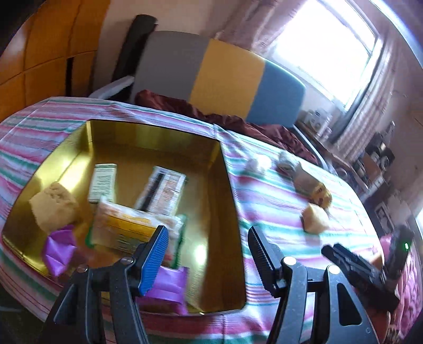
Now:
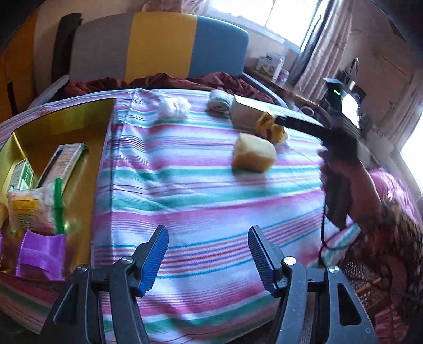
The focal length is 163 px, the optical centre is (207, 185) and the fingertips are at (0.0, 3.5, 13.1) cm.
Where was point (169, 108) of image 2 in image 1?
[257, 165]
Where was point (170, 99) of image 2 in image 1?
[257, 155]
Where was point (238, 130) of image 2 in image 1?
[299, 194]
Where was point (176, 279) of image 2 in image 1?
[263, 306]
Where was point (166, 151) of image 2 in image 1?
[256, 206]
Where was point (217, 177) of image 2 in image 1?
[290, 236]
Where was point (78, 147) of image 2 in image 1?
[180, 177]
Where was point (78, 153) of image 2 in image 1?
[182, 184]
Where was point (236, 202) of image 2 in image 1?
[301, 257]
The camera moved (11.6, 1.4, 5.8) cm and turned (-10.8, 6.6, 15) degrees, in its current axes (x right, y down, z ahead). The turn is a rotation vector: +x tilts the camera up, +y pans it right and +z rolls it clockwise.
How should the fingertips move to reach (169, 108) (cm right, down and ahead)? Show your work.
In image 1: (257, 165)
Lens distortion: too large to triangulate
Estimated depth ≈ 26.5 cm
Right of the camera ≈ -7.0 cm
Down from the camera ≈ -13.8 cm
From the fingertips = (right, down, depth) - fingertips = (-7.0, -13.8, 26.5) - (0.0, 3.5, 13.1) = (-7.0, -17.3, 13.4) cm
Would closing now pinch that exact spot? no
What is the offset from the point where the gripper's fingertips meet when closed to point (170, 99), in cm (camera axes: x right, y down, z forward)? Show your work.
In image 1: (257, 155)
Lens distortion: too large to triangulate
Estimated depth ≈ 26.6 cm
Right of the camera ≈ -7.0 cm
Down from the camera ≈ -15.7 cm
From the fingertips = (right, down, depth) - fingertips = (-7.0, -15.7, 26.6) - (0.0, 3.5, 13.1) = (-7.0, -19.2, 13.5) cm
Would closing now pinch that exact spot? no
